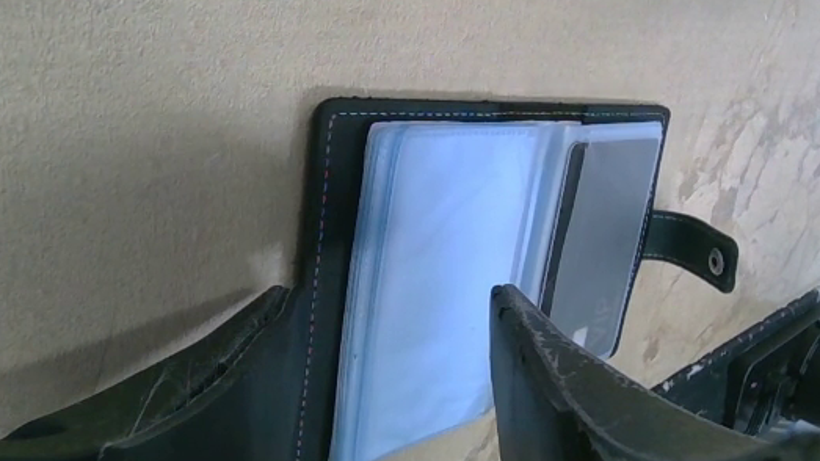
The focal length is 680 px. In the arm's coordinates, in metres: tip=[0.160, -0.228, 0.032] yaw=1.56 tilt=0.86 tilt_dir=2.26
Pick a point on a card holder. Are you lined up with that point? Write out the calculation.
Card holder: at (547, 196)
Where the gripper would land if lowered straight down: (343, 270)
Offset right in the image ≈ 0.074 m
Offset up in the image ≈ 0.003 m
Image right, in the arm's axes = (cos(yaw), sin(yaw)) = (cos(1.56), sin(1.56)) = (0.011, 1.000)
Image up, in the arm's axes = (-sin(yaw), cos(yaw)) = (-1.000, 0.011)
Move = offset right · image right + offset up · image up = 0.074 · (0.011, 1.000) + 0.003 · (-1.000, 0.011) = (-0.002, 0.074) m
Goal = tip + move = (0.160, -0.228) + (-0.002, 0.074) = (0.158, -0.154) m
Distance to move = √((-0.002)² + 0.074²) = 0.074 m
Lined up (within 0.02 m)? 0.074 ≥ 0.02, so no
